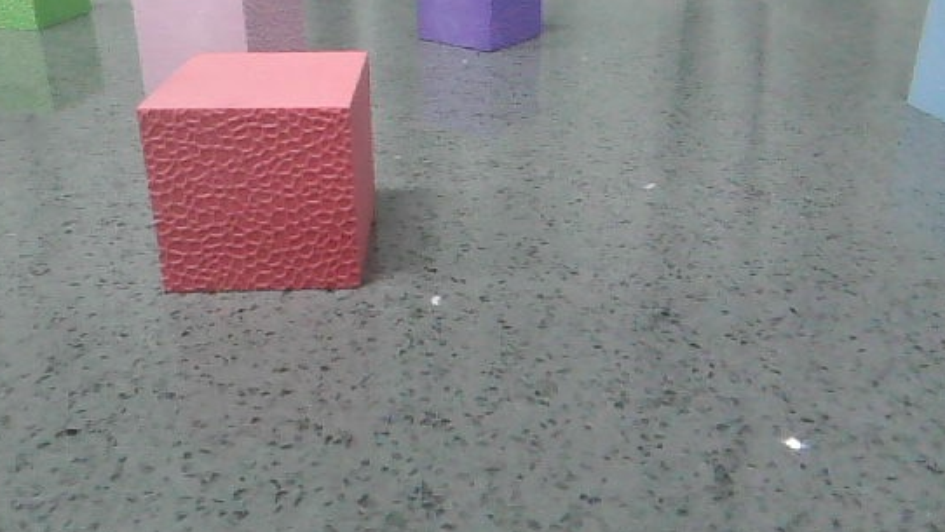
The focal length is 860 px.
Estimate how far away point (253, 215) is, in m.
0.256
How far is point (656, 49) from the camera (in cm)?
70.9
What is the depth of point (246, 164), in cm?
24.9
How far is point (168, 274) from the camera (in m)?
0.262
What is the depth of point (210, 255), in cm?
26.0
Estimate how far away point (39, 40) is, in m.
0.576
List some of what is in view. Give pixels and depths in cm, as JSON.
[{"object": "red textured foam cube", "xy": [262, 164], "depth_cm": 25.0}, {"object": "pink foam cube", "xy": [204, 9], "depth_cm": 41.0}]
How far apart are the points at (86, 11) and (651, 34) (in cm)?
43.3
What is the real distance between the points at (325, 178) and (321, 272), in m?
0.031
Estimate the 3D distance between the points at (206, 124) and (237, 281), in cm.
5.0
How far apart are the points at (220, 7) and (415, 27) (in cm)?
17.1
